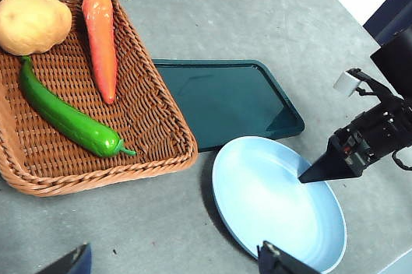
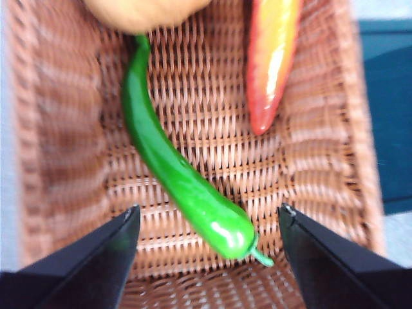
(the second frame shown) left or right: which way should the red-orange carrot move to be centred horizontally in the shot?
left
